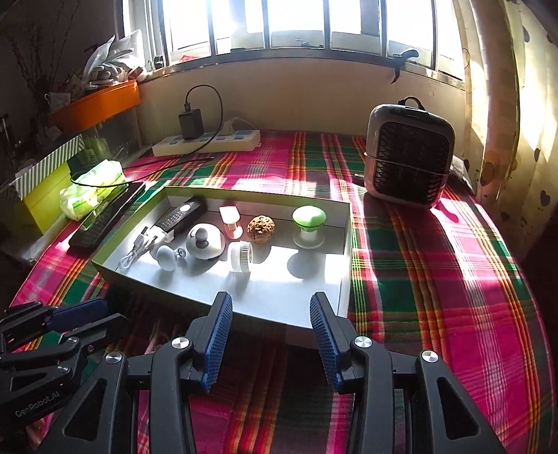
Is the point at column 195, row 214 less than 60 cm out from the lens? Yes.
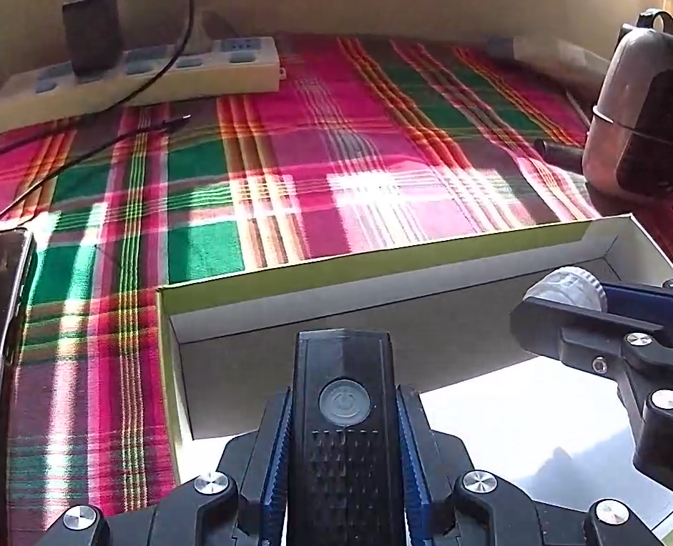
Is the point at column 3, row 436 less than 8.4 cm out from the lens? No.
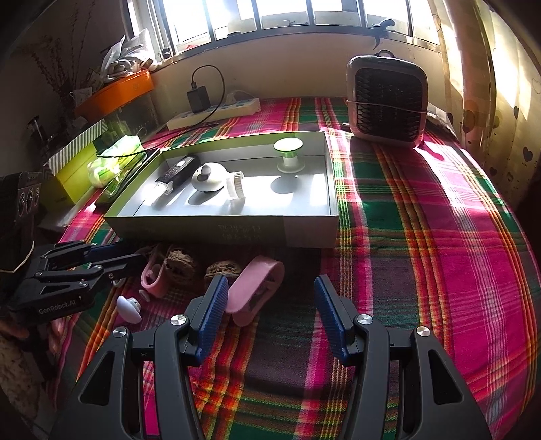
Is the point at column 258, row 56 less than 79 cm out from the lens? Yes.
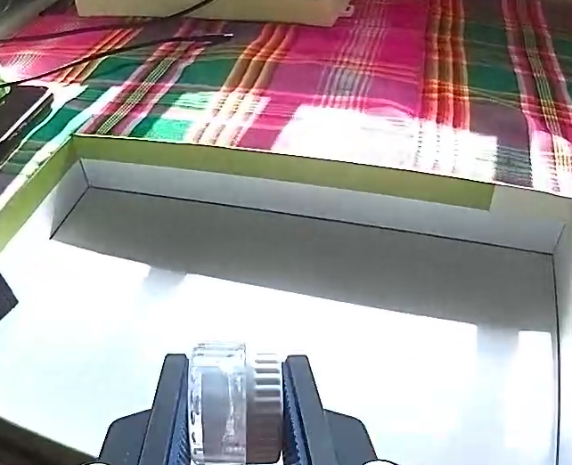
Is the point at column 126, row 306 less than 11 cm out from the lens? No.
